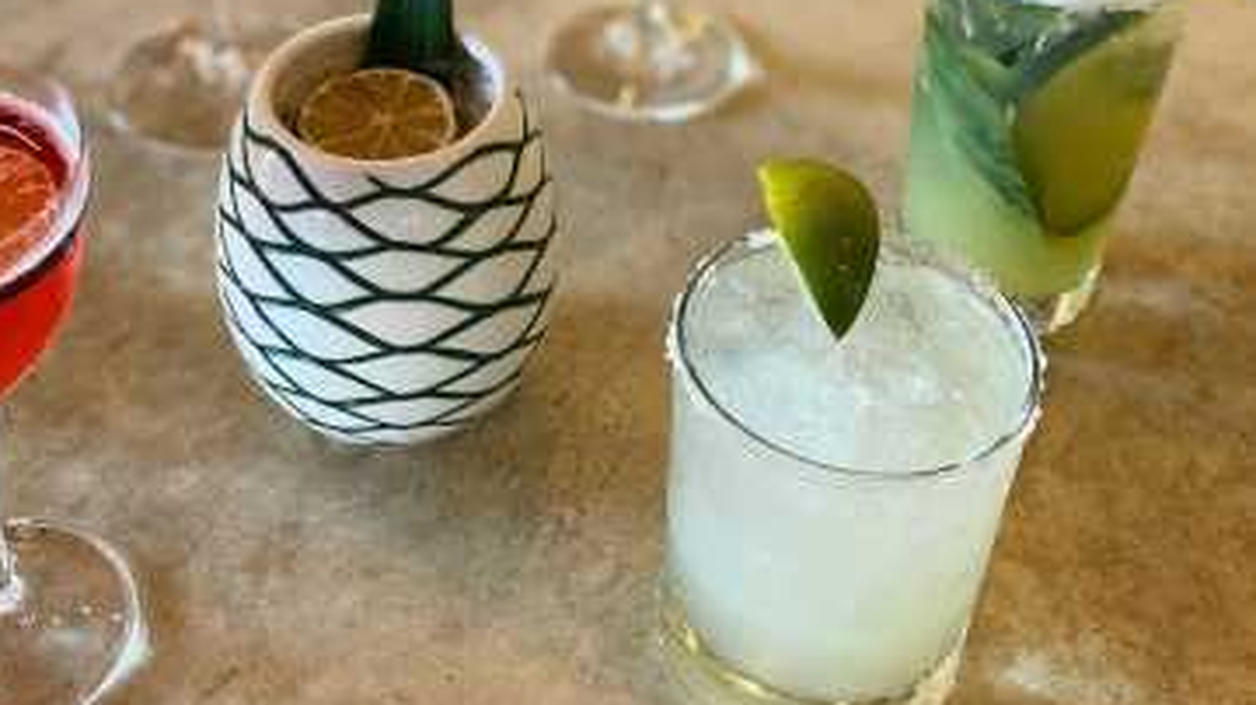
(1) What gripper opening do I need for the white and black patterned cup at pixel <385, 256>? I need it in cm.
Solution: 8.4 centimetres.
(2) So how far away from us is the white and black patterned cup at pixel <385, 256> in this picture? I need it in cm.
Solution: 71.6 centimetres.
